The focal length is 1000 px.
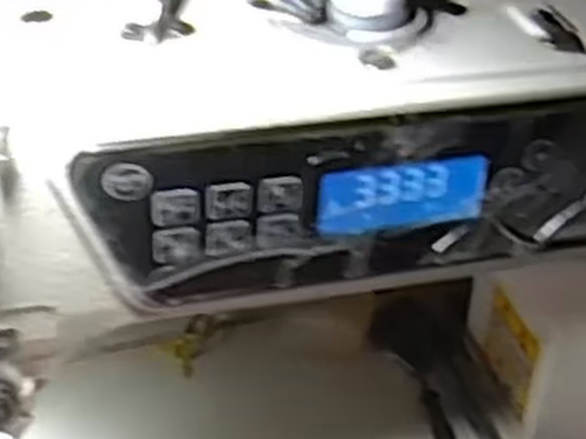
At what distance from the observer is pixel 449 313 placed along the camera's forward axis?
0.517 metres

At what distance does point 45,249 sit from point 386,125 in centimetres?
10.7

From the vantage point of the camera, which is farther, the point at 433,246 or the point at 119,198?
the point at 433,246

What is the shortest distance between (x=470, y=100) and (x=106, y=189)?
0.113m

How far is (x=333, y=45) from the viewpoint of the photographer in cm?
31.9

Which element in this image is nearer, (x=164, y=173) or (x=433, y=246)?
(x=164, y=173)

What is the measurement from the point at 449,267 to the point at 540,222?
0.115ft

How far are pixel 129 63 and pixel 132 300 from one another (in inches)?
2.88

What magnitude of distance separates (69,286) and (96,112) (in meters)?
0.057

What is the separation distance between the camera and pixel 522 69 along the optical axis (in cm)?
31.7

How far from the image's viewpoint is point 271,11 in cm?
33.2

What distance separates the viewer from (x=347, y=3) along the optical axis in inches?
12.77

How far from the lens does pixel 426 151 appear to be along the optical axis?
1.018 feet

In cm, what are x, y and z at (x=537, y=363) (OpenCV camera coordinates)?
(10.9, 6.4, 43.7)

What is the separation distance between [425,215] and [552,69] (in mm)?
64

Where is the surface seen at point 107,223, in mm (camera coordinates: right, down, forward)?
(-53, 1, 297)

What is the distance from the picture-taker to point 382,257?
1.098 feet

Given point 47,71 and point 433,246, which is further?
point 433,246

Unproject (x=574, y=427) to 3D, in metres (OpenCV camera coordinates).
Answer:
(0.127, 0.094, 0.444)

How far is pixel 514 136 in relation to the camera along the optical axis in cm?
31.6

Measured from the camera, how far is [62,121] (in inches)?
11.35
